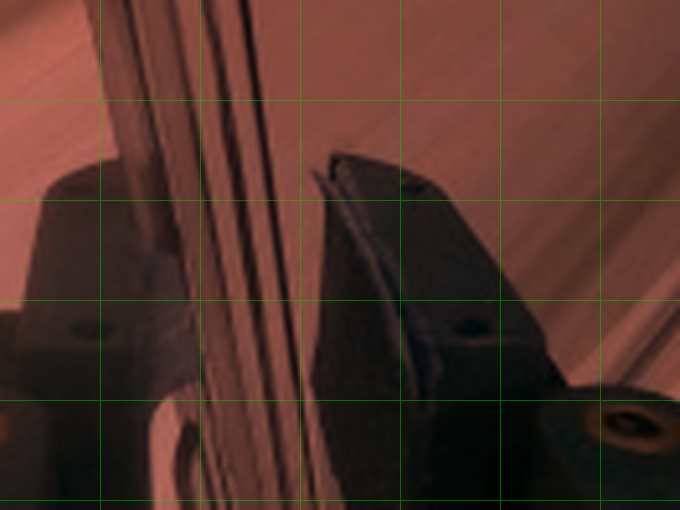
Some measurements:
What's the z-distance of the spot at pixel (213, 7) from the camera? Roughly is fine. 3 inches
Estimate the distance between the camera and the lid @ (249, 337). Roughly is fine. 4 inches
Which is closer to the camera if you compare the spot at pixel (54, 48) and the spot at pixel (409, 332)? the spot at pixel (409, 332)
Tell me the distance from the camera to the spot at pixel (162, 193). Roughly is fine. 3 inches
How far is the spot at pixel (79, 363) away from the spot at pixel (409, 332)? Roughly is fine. 1 inch
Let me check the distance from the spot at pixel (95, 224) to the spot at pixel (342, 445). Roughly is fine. 1 inch
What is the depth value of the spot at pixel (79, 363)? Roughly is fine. 3 inches
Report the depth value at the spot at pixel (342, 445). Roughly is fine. 4 inches
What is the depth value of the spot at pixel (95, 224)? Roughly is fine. 4 inches
